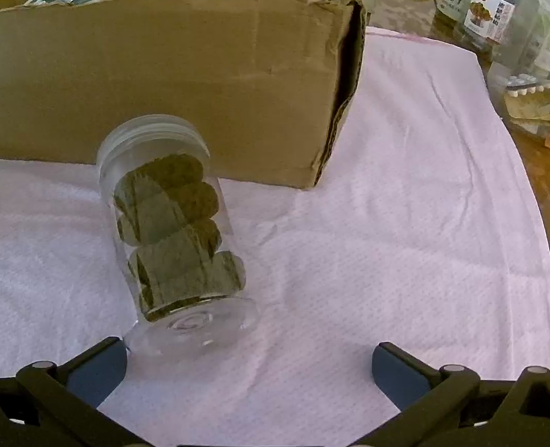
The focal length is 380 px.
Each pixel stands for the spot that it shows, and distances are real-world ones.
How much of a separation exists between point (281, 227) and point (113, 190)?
0.079 metres

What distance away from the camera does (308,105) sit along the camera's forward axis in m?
0.152

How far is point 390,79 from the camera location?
0.271 m

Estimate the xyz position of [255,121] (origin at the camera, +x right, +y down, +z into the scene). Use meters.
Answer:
(-0.008, -0.044, 0.162)

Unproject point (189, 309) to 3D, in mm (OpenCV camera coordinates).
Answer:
(-28, 28, 122)

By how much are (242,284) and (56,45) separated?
0.126m

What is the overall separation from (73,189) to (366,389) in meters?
0.177

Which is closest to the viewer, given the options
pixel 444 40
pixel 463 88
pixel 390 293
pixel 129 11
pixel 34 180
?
pixel 129 11

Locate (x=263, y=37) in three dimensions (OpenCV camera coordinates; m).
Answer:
(-0.003, -0.068, 0.127)

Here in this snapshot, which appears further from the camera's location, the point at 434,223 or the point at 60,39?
the point at 434,223

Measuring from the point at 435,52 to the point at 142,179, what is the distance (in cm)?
30.4

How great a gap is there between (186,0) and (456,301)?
0.557 feet

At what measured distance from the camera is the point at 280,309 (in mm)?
156

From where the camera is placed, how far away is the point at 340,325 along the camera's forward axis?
154 millimetres

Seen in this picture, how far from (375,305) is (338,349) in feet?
0.090

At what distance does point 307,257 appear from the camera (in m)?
0.173

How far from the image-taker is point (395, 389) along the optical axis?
0.362 ft

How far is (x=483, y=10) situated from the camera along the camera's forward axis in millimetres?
299

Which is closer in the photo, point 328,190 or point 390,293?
point 390,293

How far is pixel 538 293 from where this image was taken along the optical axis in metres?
0.170

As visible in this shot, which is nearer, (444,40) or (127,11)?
(127,11)

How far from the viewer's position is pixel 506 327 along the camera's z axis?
0.157 m

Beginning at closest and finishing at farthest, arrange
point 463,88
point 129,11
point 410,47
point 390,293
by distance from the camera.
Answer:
point 129,11 → point 390,293 → point 463,88 → point 410,47
